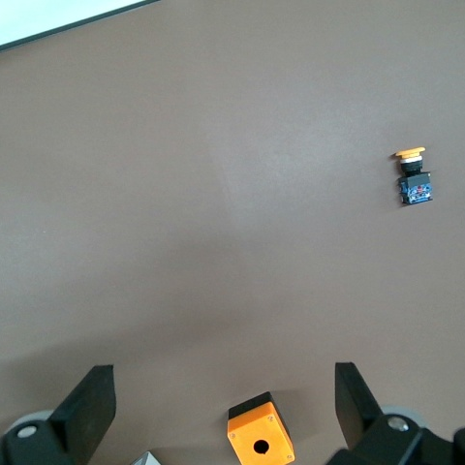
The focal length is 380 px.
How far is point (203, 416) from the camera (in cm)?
58.4
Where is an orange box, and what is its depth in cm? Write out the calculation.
Location: (259, 436)
Edge pixels: (233, 447), (284, 424)
Size in pixels = √((284 − 233)² + (447 − 424)²) = 56 px
Physical size ≈ 7.7 cm
Distance = focal length × physical size ÷ size in pixels = 380 × 7.7 ÷ 56 = 52.2 cm
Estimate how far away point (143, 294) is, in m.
0.57
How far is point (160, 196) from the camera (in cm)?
55.3
